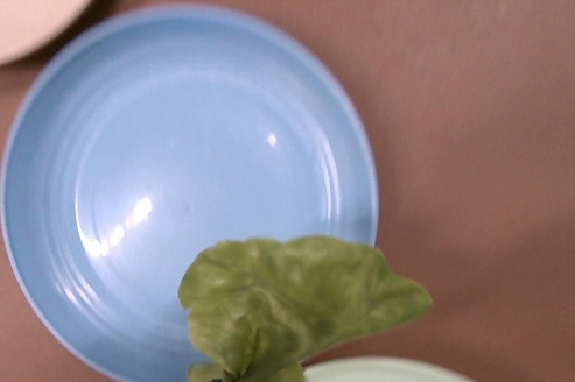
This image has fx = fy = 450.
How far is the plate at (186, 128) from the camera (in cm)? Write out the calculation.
True size ≈ 19.8 cm
Edge pixels: (30, 301), (320, 61)
Size in pixels = √((320 - 30)² + (301 - 61)²) = 376 px
Depth = focal length × true size / size in pixels = 450 × 19.8 / 376 = 23.7 cm
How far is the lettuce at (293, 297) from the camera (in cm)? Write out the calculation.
True size ≈ 7.8 cm
Edge pixels: (189, 379), (361, 244)
Size in pixels = √((361 - 189)² + (379 - 244)²) = 219 px
Depth = focal length × true size / size in pixels = 450 × 7.8 / 219 = 16.0 cm
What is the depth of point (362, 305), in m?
0.148
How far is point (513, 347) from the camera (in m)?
0.246
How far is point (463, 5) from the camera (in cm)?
23.0
